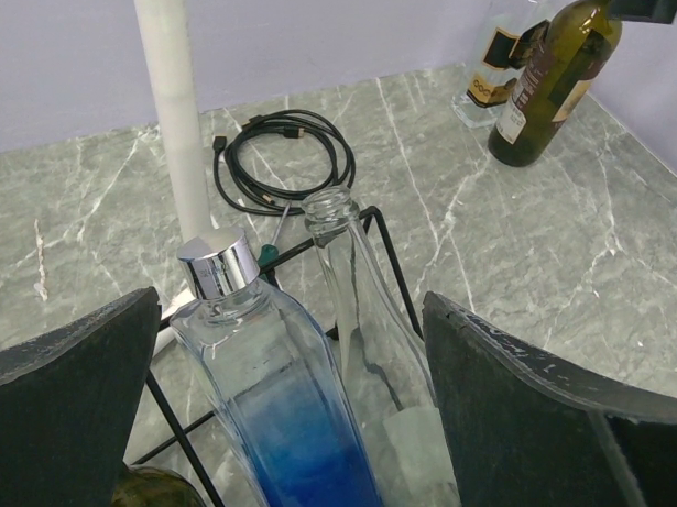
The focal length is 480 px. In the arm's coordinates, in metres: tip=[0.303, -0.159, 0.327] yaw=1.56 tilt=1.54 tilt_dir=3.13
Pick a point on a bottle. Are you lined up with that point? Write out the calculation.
Bottle: pixel (253, 339)
Where the gripper would land if it went straight down: (273, 404)
Error right in the image ~ -0.011 m
Error up in the image ~ 0.022 m
Image right, in the arm's axes = (cos(yaw), sin(yaw)) = (cos(1.56), sin(1.56)) = (0.011, 1.000)
Image up, in the arm's axes = (-sin(yaw), cos(yaw)) = (-1.000, 0.011)
Move = error right * image right + error up * image up = -0.011 * (0.011, 1.000) + 0.022 * (-1.000, 0.011) = (-0.022, -0.011) m
New position = tip + move = (0.303, -0.159) + (-0.022, -0.011) = (0.281, -0.170) m
Length of the move = sqrt((-0.022)**2 + (-0.011)**2) = 0.025 m
Lined up (within 0.02 m)? 0.025 >= 0.02, so no
